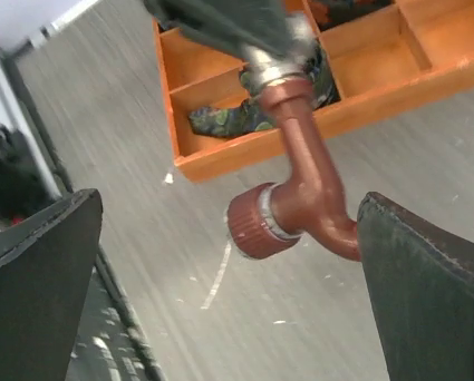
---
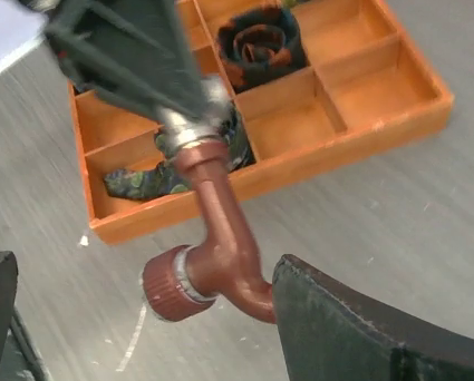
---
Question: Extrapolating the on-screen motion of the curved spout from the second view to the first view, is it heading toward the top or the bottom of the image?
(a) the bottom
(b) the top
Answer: (b) the top

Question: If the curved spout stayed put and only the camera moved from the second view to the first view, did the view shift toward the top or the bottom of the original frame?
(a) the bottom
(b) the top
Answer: (a) the bottom

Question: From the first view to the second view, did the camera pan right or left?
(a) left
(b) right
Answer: (b) right

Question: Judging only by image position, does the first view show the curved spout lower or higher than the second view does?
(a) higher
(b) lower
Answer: (a) higher

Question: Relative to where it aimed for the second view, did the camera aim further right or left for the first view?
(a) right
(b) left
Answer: (b) left

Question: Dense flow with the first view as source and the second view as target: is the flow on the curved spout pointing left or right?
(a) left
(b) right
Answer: (a) left

